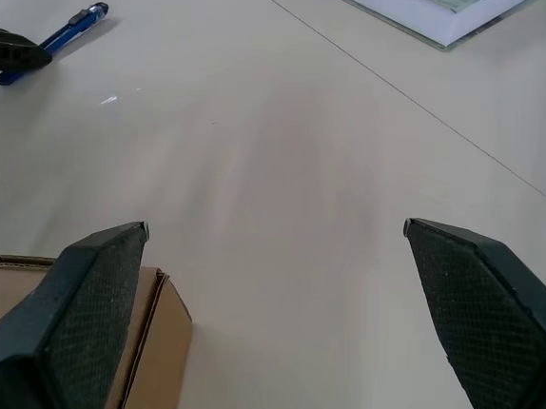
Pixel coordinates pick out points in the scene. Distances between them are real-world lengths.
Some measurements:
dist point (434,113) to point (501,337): 229 millimetres.
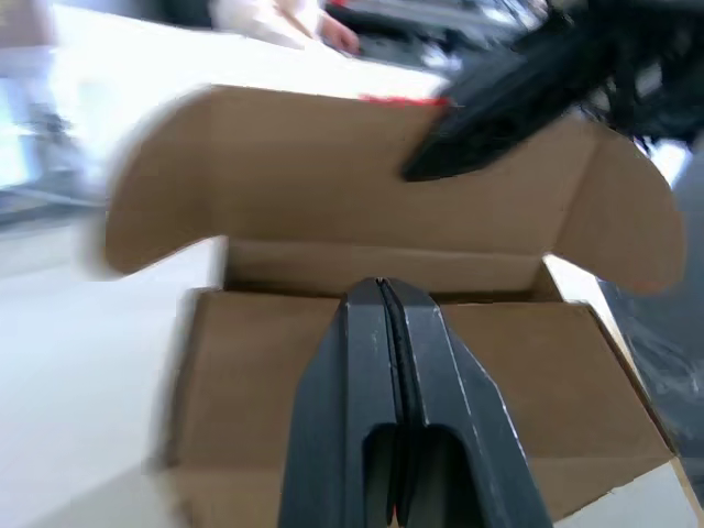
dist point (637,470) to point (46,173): 366 millimetres.
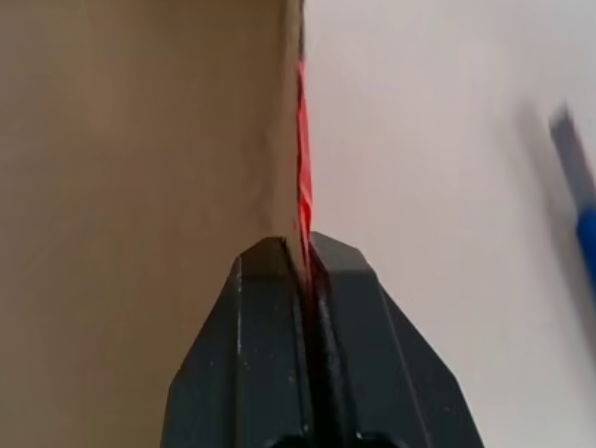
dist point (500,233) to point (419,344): 124 millimetres.
